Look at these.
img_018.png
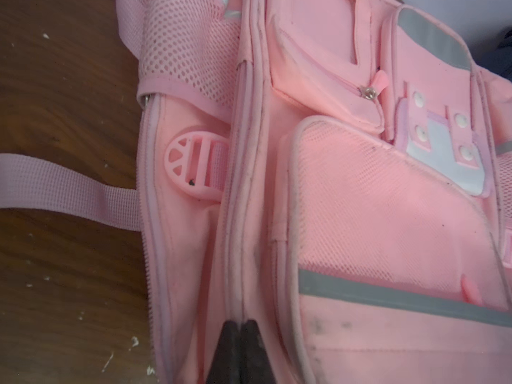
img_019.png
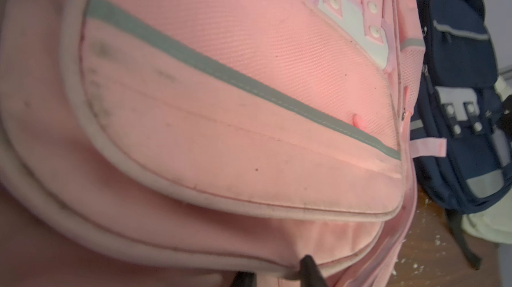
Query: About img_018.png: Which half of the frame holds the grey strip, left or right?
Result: Right
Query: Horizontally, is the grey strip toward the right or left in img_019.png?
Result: Left
